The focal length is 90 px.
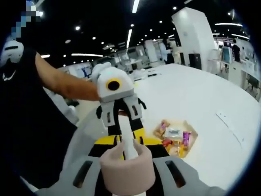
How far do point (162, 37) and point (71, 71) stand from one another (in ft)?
21.686

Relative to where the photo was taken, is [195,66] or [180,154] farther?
[195,66]

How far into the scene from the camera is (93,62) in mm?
5659

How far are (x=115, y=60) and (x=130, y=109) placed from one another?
6.109 meters

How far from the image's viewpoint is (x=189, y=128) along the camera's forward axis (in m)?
0.296

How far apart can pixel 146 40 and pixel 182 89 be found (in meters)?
5.725

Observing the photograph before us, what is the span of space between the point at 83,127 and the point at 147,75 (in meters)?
1.121

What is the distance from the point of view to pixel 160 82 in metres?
0.911

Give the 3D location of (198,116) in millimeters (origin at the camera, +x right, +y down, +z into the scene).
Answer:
(367, 97, 341)

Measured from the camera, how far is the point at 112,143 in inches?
3.32

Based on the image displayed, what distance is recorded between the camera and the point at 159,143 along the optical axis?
8.1cm

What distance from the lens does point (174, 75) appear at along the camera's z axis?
3.221 ft

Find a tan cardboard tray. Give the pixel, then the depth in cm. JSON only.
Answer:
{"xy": [190, 131], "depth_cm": 28.0}

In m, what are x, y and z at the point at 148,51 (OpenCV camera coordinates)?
(1.326, -3.170, 5.136)

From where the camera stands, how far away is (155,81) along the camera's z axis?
971 millimetres

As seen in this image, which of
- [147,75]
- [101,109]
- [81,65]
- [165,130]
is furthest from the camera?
[81,65]

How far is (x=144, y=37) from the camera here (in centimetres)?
465.4

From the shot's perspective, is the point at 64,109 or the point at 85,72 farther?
the point at 85,72
